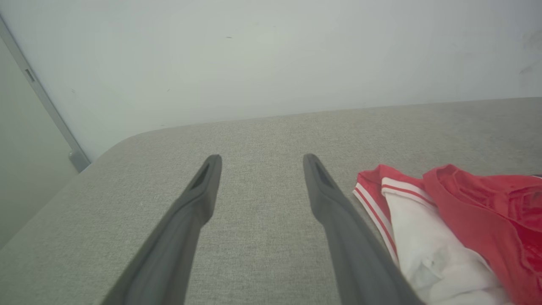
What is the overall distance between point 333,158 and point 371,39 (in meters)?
0.416

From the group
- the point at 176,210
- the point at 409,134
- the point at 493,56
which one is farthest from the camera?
the point at 493,56

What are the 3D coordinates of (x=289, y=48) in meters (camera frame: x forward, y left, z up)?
(0.549, -0.049, 0.260)

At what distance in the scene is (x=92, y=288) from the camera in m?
0.185

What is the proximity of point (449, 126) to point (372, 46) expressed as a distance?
30.7cm

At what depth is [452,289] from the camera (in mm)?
142

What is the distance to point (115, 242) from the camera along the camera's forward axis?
0.736ft

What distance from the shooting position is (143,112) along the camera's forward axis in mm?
662

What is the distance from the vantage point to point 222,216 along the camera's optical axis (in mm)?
236

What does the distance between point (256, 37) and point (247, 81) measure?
11.7 centimetres

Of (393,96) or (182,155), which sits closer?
(182,155)

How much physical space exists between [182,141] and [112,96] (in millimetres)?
422

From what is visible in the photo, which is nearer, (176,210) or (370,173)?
(176,210)

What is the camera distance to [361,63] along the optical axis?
1.856 ft

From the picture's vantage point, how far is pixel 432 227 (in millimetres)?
174

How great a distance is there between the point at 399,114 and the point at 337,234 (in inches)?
16.45

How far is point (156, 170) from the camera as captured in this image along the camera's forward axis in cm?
33.3

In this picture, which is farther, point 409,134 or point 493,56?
point 493,56

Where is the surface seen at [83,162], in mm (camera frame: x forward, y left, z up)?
(759, 718, -60)

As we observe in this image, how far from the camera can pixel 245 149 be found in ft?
1.151

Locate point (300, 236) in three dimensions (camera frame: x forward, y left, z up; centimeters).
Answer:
(20.8, -3.0, -9.1)

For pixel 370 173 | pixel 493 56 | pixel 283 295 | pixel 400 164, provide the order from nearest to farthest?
pixel 283 295, pixel 370 173, pixel 400 164, pixel 493 56

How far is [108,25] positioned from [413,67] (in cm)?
84.2
